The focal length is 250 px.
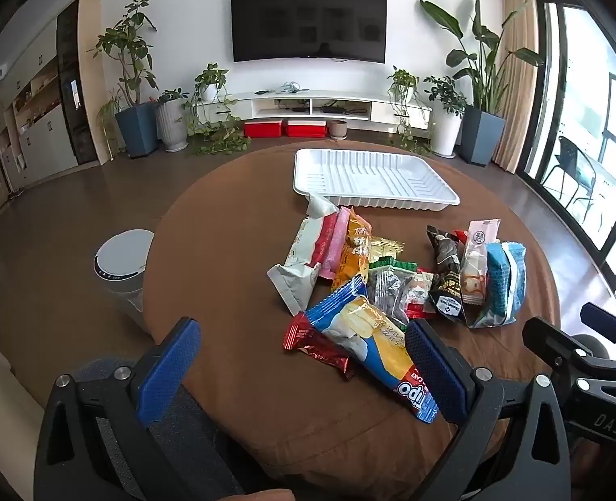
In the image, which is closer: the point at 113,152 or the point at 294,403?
the point at 294,403

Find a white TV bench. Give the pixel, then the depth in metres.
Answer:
(330, 106), 1.863 metres

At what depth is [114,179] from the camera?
1.546m

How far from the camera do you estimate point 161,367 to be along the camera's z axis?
68 mm

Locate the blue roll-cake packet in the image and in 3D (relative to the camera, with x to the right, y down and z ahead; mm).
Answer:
(374,346), at (44, 63, 153)

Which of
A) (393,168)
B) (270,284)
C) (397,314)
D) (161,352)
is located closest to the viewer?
(161,352)

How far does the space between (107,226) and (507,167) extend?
3.353 m

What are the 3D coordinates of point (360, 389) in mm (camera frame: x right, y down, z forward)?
(38, 100, 157)

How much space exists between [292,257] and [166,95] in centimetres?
207.7

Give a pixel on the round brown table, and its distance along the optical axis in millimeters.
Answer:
(229, 394), 153 millimeters

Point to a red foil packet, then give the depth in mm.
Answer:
(314,346), 180 mm

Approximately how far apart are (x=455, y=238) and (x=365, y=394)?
214 mm

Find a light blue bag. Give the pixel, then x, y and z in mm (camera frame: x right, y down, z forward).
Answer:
[504, 281], at (169, 27, 164)

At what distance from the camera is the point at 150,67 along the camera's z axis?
1391 mm

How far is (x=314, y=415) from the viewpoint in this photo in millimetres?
144

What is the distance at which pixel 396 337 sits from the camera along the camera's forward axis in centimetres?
15.5

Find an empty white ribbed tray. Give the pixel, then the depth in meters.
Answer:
[374, 180], 0.428 meters

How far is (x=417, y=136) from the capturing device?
6.161 ft

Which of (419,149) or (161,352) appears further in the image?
(419,149)

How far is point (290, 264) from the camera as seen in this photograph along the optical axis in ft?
0.773

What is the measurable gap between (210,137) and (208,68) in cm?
61.6

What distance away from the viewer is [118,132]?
172.6 centimetres

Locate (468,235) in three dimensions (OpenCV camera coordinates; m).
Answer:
(0.181, -0.017, 0.240)
